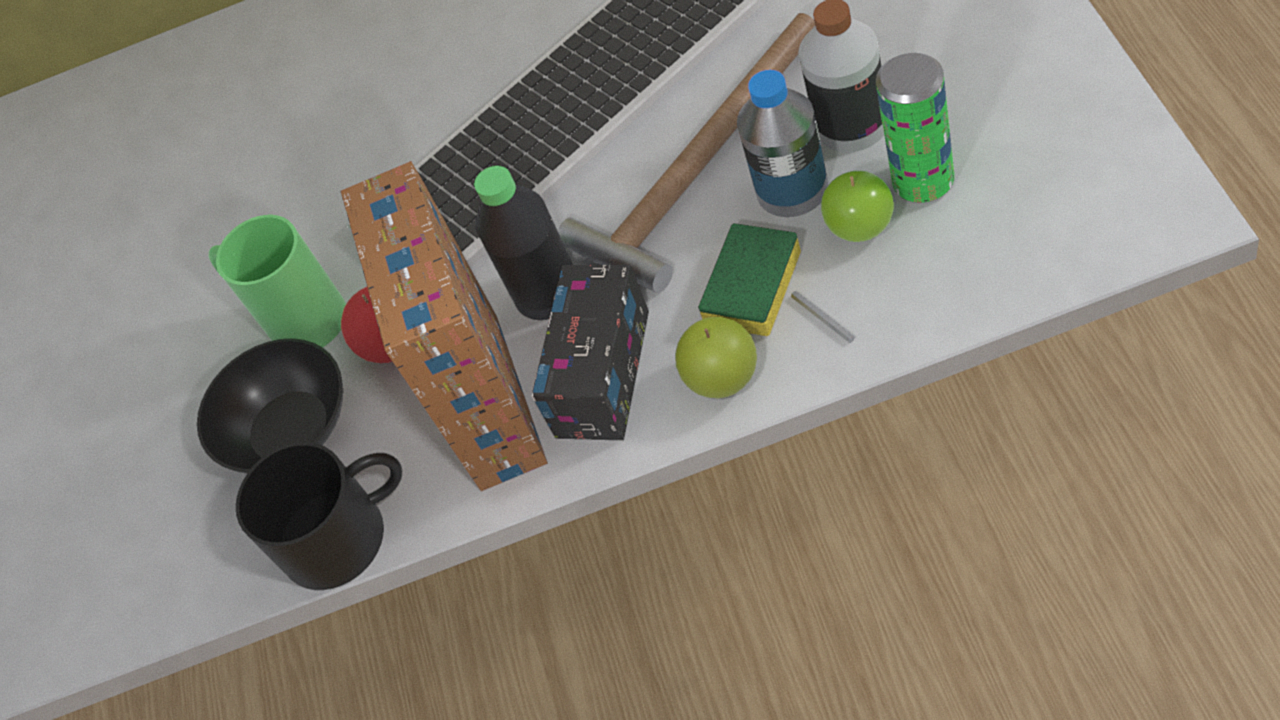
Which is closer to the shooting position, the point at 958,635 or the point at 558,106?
the point at 558,106

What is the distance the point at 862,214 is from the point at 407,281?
38.5 centimetres

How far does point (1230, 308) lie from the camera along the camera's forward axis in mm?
2049

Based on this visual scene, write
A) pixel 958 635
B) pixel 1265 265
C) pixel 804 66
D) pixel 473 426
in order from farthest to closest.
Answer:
pixel 1265 265, pixel 958 635, pixel 804 66, pixel 473 426

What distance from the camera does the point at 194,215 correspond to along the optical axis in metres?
1.504

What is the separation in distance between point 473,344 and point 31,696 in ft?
1.611

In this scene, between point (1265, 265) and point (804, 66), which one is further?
point (1265, 265)

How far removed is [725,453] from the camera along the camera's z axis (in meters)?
1.234

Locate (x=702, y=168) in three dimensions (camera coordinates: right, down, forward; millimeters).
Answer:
(56, -171, 1369)

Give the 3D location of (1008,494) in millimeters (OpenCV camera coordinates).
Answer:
(475, 173, 1978)

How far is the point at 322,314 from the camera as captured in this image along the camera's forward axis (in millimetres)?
1350

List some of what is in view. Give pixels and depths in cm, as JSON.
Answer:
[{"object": "box", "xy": [591, 352], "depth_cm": 121.4}, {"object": "can", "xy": [916, 126], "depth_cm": 121.9}]

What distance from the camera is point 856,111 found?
131.0cm

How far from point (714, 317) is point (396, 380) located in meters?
0.296

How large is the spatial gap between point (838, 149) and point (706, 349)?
264mm

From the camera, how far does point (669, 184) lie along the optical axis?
1.349m

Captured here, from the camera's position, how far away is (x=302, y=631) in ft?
6.942

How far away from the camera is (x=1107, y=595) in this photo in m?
1.875
